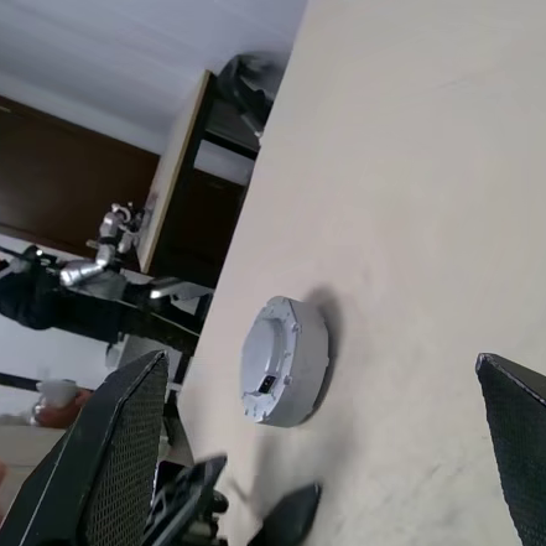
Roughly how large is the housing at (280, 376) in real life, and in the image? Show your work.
Real span ~ 8.7 cm
Edges: (271, 425), (296, 300)
Span in the image = sqrt((296 - 271)**2 + (425 - 300)**2) = 127 px
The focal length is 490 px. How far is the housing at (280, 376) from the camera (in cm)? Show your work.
Distance = focal length * real span / span in the image = 490 * 8.7 / 127 = 33.6 cm
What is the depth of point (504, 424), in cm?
9.0
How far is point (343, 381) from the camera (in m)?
0.30
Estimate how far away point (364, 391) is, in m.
0.28
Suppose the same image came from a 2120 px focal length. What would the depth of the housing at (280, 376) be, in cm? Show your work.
Distance = focal length * real span / span in the image = 2120 * 8.7 / 127 = 145.2 cm
